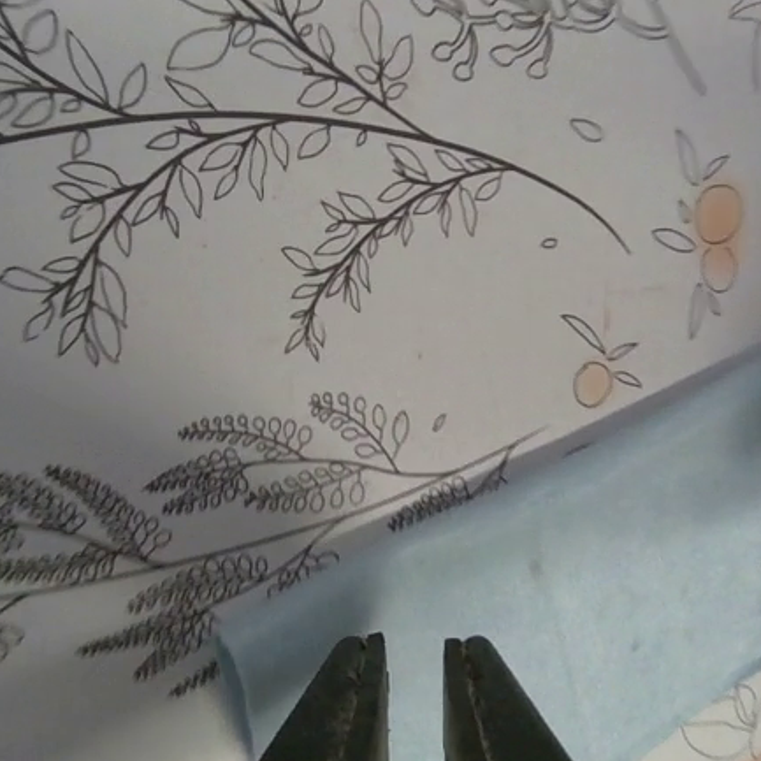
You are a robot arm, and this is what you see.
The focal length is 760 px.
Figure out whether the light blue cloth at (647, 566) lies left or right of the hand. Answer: From what I can see, right.
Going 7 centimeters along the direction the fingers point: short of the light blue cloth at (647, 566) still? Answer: no
